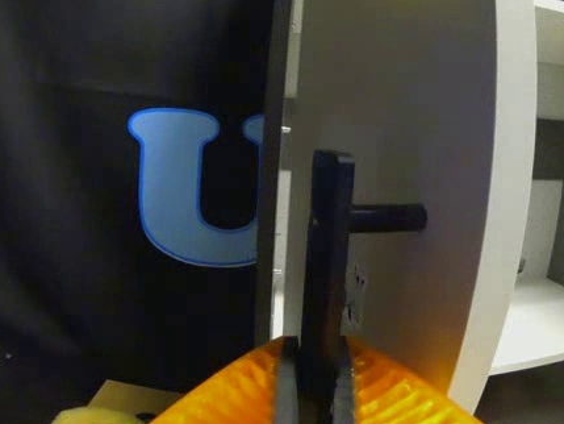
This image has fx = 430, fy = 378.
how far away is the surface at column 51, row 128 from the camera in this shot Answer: Around 67.4 cm
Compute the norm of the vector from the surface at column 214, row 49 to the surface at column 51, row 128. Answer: Around 34.3 cm
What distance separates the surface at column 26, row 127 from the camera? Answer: Around 66.5 cm
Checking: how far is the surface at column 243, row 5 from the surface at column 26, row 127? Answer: Around 47.8 cm
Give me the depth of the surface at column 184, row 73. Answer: Around 68.1 cm
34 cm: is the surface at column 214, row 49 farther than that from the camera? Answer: Yes
